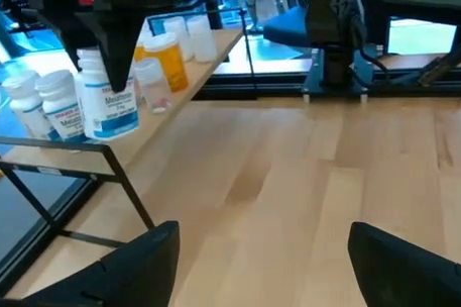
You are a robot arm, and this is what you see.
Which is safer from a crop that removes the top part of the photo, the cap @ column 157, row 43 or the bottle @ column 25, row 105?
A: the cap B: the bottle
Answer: B
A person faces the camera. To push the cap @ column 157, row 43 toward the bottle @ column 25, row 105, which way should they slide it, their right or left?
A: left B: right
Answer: B
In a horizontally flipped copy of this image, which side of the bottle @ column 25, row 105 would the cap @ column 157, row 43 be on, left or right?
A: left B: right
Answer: A
